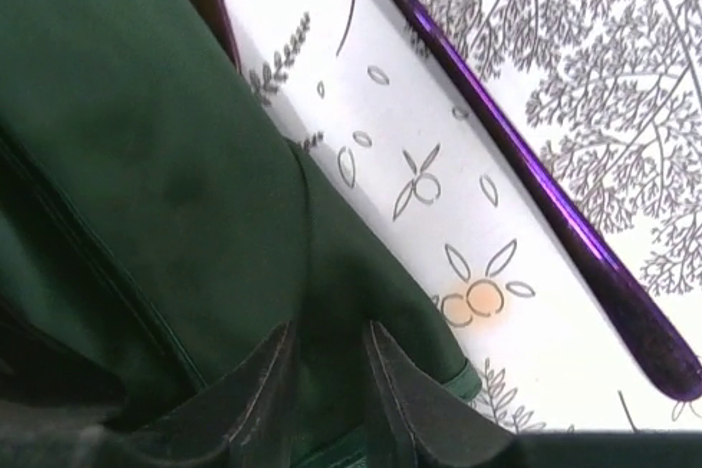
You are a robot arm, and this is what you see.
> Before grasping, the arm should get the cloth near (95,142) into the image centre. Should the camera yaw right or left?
left
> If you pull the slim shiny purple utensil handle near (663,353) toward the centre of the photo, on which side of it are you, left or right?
left
